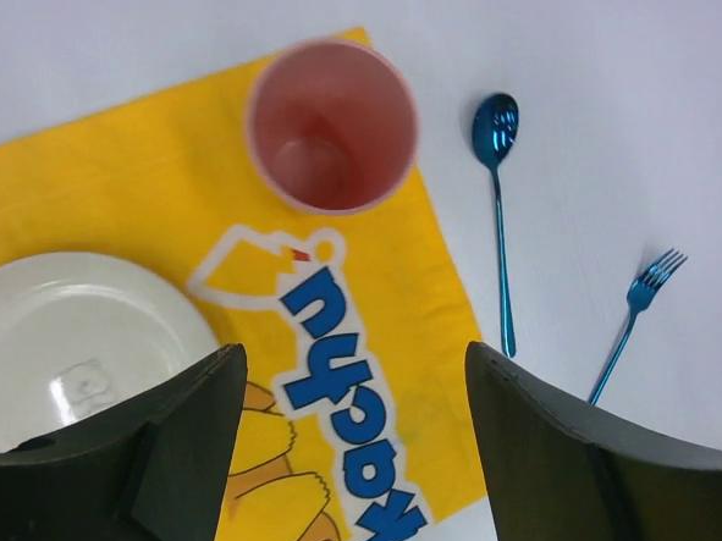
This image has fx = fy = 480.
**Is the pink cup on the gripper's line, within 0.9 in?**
No.

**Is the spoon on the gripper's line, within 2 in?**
No.

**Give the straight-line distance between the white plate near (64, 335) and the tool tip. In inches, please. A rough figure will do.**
11

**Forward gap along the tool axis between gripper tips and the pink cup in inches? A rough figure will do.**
8

